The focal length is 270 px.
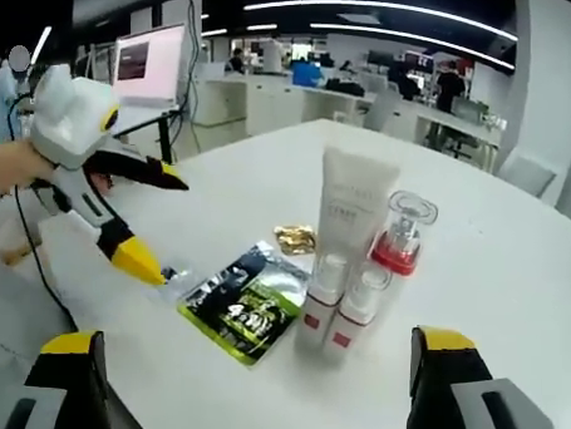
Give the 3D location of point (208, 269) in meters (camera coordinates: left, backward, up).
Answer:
(0.101, -0.337, -0.073)

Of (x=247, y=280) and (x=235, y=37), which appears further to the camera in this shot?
(x=235, y=37)

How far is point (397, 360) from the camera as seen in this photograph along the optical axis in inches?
9.42

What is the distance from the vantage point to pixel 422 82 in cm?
377.7

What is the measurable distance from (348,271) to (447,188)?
2.028 feet

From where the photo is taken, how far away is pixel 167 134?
810mm

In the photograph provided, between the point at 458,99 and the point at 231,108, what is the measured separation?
124.94 inches

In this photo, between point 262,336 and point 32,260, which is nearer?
point 262,336

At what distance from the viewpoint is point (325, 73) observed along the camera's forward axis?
2642 millimetres

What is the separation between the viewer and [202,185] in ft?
1.777

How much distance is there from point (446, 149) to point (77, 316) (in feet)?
11.182

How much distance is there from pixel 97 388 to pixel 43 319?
296 mm

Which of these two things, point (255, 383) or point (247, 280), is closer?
point (255, 383)

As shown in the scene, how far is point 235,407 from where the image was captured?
0.190 m

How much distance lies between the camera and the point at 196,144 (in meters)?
2.849

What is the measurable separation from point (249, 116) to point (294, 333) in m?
3.081

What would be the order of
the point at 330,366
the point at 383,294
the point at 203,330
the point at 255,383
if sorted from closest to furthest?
the point at 383,294, the point at 255,383, the point at 330,366, the point at 203,330

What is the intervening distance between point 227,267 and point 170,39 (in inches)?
24.85

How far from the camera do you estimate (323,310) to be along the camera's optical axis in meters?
0.212

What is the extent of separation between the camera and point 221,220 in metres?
0.439

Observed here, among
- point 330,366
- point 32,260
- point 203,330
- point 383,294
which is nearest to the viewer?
point 383,294

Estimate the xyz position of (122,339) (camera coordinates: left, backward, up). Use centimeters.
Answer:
(17.4, -22.6, -13.8)

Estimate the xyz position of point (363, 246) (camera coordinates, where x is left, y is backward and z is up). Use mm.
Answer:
(-63, -208, -26)
